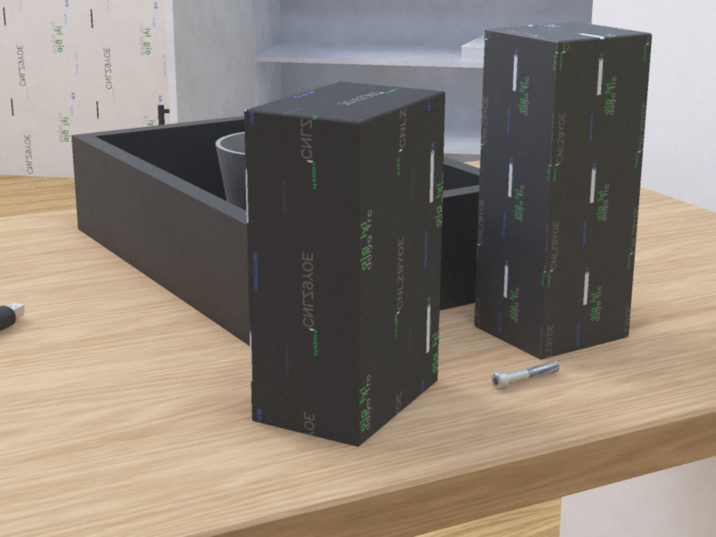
Camera distance of the bolt @ x=523, y=374?

667mm

Distance of the spot at x=340, y=172 from the lens?

557mm

Find the depth of the spot at x=579, y=426.

618mm

Between the spot at x=593, y=296 and the box @ x=344, y=256, which is further from where the shot was taken?

the spot at x=593, y=296

If you measured straight from the box @ x=344, y=256 to the spot at x=130, y=122 with a ruler, what would you get?

3104mm

which is nearer, the spot at x=202, y=311 or the spot at x=271, y=258

the spot at x=271, y=258

